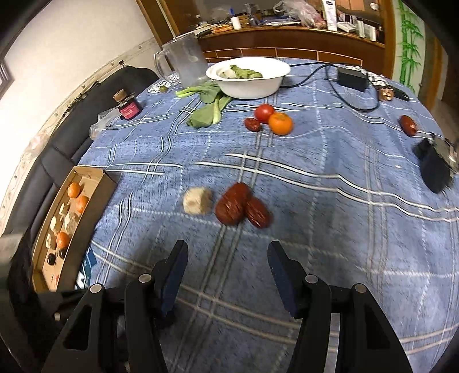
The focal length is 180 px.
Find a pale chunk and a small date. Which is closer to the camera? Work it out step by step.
Pale chunk: pixel (197, 200), depth ≈ 16.6 cm
Small date: pixel (252, 124), depth ≈ 22.5 cm
Depths: 16.6 < 22.5
Closer to the camera: pale chunk
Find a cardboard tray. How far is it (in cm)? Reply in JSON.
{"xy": [83, 178], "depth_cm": 32.3}
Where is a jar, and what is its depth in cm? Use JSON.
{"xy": [128, 106], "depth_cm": 37.1}
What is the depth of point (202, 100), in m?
0.316
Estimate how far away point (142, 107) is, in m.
0.419
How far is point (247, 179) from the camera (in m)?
0.192
